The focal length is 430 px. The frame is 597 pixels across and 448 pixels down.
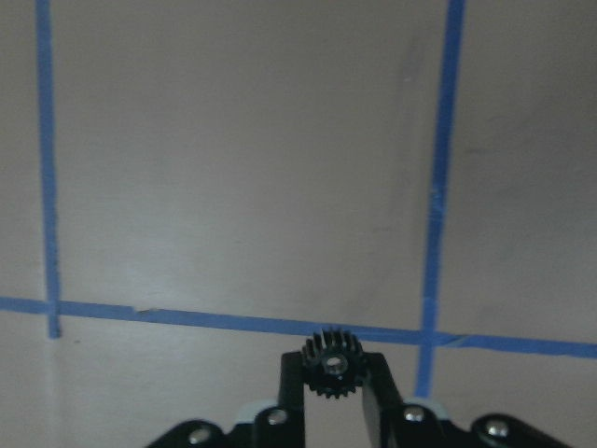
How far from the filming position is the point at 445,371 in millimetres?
252

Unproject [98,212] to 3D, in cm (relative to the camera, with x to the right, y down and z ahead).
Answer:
(-11.8, -0.8, 25.3)

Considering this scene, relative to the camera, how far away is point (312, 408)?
0.26m

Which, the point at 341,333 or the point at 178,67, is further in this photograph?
the point at 178,67

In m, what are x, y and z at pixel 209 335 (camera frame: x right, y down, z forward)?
(-0.054, 0.066, 0.259)

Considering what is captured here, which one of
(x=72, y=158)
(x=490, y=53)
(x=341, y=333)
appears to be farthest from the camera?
(x=72, y=158)

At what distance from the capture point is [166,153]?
0.25 m

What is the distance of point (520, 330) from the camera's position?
0.809 ft

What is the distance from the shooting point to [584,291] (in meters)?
0.24

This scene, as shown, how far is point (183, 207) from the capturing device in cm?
25.0

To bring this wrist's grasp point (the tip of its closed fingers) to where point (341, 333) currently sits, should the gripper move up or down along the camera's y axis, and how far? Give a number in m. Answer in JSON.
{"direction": "up", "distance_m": 0.022}

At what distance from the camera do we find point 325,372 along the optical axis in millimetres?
140

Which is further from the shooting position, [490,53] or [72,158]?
[72,158]

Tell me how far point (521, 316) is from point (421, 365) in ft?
0.21

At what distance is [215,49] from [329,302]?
15.5cm

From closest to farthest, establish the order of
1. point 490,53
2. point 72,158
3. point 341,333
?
1. point 341,333
2. point 490,53
3. point 72,158

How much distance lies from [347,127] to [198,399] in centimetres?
18.5

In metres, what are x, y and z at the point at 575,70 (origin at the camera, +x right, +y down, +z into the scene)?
(0.144, -0.081, 0.225)

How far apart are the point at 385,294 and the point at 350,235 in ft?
0.13

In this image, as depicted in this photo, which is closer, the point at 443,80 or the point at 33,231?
the point at 443,80

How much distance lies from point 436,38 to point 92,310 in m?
0.25

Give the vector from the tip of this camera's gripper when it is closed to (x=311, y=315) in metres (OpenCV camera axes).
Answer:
(-0.005, -0.005, 0.093)

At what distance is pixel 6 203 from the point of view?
256mm

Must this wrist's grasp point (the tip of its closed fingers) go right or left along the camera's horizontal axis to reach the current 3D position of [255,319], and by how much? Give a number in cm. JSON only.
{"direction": "left", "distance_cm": 3.8}

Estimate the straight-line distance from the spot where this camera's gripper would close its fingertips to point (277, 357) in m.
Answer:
0.10

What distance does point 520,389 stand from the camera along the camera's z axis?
251 millimetres

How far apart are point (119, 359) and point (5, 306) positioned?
0.255ft
